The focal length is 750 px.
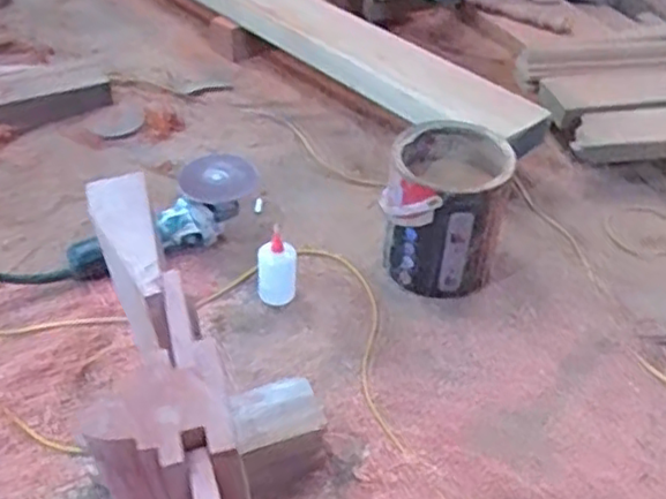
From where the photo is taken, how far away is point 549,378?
1.015m

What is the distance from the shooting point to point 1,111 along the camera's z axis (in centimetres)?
139.4

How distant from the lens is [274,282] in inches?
43.34

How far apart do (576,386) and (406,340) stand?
237 mm

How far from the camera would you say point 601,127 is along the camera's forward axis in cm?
138.0

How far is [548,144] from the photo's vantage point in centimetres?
142.2

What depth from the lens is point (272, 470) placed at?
87.9cm

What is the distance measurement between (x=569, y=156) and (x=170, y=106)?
0.804m

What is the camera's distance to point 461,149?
1.147 metres

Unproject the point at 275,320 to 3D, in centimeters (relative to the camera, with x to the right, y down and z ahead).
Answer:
(-8.4, 10.4, 109.4)

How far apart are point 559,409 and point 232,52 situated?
3.699ft

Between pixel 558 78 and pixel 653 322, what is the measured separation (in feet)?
1.945

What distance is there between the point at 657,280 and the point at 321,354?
1.807ft

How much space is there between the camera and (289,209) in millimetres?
1327

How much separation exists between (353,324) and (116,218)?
2.009 feet

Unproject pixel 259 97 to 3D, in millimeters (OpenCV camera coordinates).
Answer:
(-166, -343, 1702)

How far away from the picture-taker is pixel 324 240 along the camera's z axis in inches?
52.80

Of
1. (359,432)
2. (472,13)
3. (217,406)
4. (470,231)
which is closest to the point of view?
(217,406)

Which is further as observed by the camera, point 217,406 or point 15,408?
point 15,408

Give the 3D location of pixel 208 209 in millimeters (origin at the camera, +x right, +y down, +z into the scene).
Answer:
(-189, -61, 1148)

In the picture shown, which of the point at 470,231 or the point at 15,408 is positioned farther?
the point at 470,231

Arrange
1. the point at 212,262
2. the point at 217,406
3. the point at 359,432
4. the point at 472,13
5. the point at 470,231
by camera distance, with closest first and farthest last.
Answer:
1. the point at 217,406
2. the point at 359,432
3. the point at 470,231
4. the point at 212,262
5. the point at 472,13

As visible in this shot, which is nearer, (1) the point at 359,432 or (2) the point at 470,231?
(1) the point at 359,432
